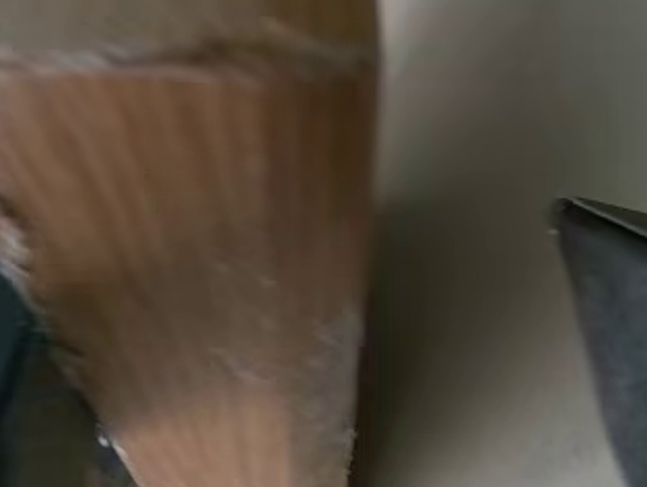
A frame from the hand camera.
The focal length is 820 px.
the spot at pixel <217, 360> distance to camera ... 73mm
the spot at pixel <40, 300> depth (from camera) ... 62mm
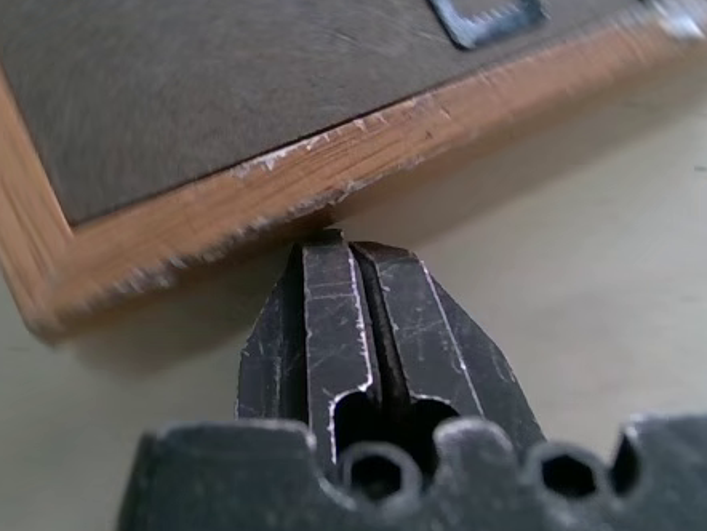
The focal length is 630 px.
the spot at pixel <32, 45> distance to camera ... 86mm
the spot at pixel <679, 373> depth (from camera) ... 122mm
